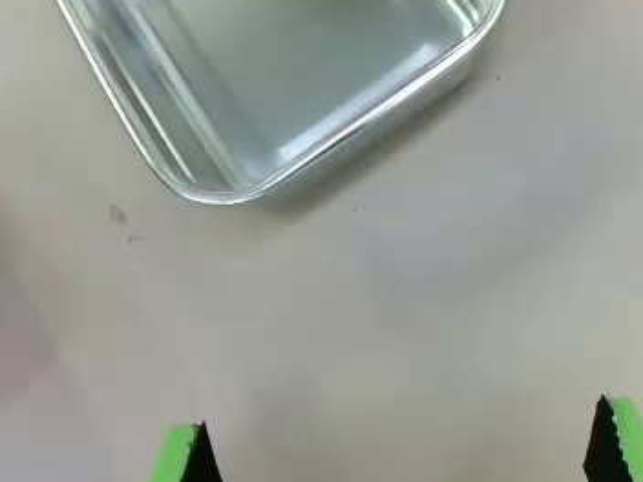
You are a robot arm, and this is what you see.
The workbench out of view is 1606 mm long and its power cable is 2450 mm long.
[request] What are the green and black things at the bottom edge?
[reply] The gripper's finger tips.
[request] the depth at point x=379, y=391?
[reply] 23.6 cm
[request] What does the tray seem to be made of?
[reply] It seems to be made of shiny metal.
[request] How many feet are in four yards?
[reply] There are 12 feet in four yards.
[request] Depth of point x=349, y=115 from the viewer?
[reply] 24.5 cm
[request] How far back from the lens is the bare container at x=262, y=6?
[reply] 25.7 cm
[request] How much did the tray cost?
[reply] Can't tell from the photo.
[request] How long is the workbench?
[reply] 1606 mm.
